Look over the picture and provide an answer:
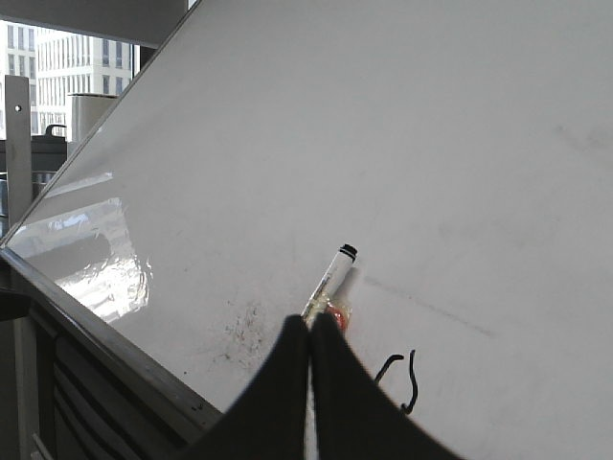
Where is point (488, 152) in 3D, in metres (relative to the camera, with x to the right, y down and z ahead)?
(0.144, -0.054, 0.381)

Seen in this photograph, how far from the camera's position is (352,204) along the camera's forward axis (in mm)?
434

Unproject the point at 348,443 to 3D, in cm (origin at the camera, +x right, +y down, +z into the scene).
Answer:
(0.6, 3.3, 7.0)

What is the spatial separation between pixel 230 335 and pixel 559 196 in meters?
0.292

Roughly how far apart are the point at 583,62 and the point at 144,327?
477mm

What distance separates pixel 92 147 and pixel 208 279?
1.720 ft

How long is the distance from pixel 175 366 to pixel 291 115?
0.311 meters

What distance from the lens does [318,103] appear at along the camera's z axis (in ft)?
1.806

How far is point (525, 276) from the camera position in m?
0.313

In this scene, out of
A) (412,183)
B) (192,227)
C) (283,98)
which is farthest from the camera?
(283,98)

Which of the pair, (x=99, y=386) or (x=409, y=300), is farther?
(x=99, y=386)

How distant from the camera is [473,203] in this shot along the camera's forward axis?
36.4 cm

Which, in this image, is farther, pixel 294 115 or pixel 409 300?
pixel 294 115

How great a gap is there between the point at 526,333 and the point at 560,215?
87 millimetres

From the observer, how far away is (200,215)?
56.0cm

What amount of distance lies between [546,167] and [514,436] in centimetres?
18.9

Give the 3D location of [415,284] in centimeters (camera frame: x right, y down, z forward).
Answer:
(7.9, 4.8, 35.4)

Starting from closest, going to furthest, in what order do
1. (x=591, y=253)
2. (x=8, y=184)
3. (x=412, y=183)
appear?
(x=591, y=253), (x=412, y=183), (x=8, y=184)

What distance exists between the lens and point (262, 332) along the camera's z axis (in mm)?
410

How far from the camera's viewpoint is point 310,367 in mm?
100

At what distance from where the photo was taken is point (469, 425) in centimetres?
28.2

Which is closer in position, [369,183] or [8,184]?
[369,183]

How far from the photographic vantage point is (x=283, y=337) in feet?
0.340
